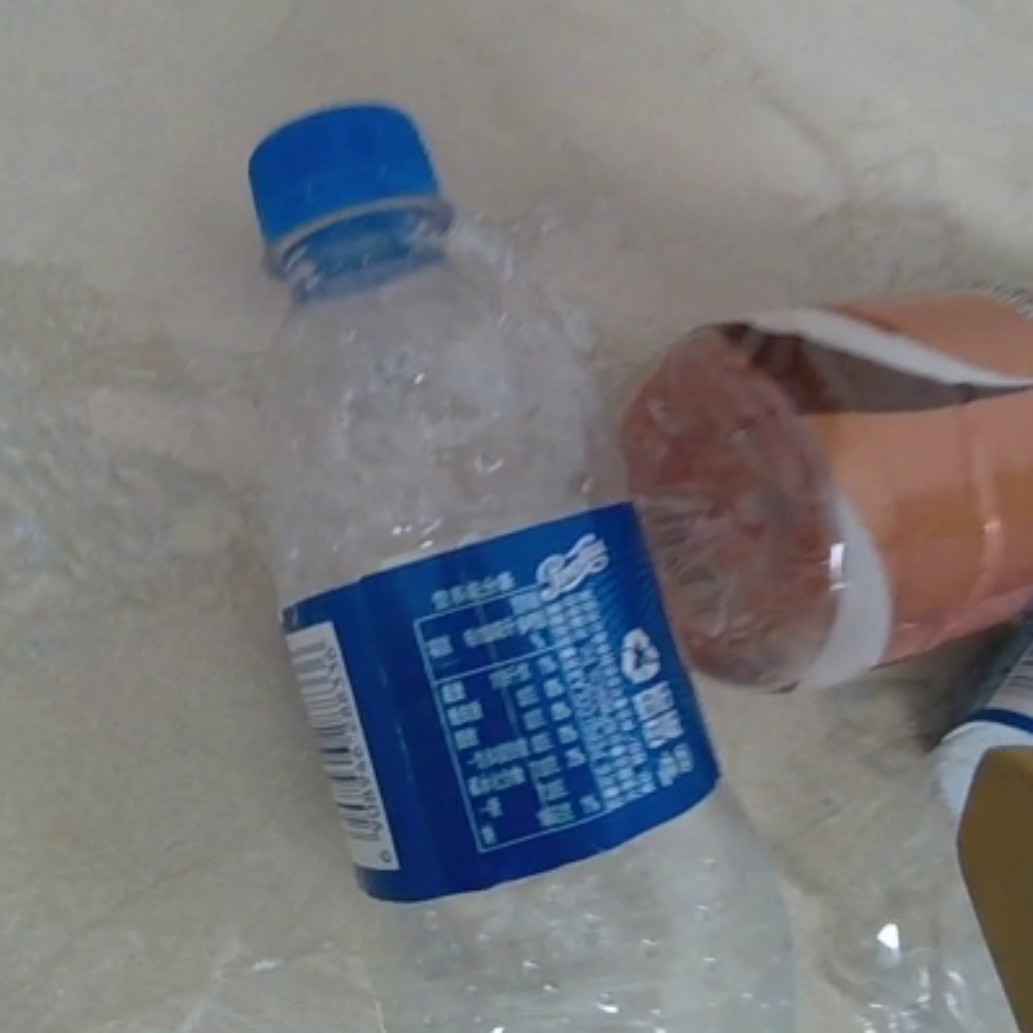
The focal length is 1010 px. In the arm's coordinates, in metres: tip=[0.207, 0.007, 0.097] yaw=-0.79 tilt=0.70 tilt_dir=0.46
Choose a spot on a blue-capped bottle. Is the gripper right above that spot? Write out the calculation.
Blue-capped bottle: pixel (469, 677)
Spot straight below the gripper: (380, 757)
Error right in the image: about 0.011 m
Error up in the image: about 0.011 m
Image right, in the arm's axes = (cos(yaw), sin(yaw)) = (cos(-0.79), sin(-0.79)) = (0.704, -0.710)
Image up, in the arm's axes = (-sin(yaw), cos(yaw)) = (0.710, 0.704)
Move = error right * image right + error up * image up = 0.011 * (0.704, -0.710) + 0.011 * (0.710, 0.704) = (0.016, 0.000) m
New position = tip + move = (0.207, 0.007) + (0.016, 0.000) = (0.223, 0.007) m
Distance to move = sqrt(0.016^2 + 0.000^2) = 0.016 m
Lined up (within 0.02 m)? 0.016 < 0.02, so yes
